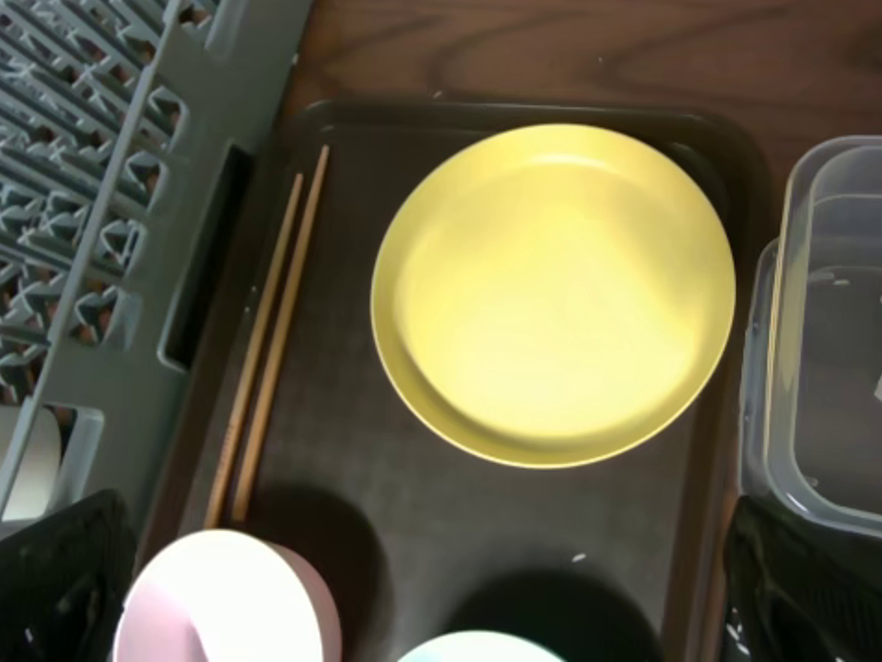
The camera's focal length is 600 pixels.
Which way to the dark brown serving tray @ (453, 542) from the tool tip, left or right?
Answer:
Right.
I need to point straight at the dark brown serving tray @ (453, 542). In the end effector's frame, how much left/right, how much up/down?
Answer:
1.6 centimeters right, then 16.0 centimeters down.
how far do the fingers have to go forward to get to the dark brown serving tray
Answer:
Around 16.5 centimeters.
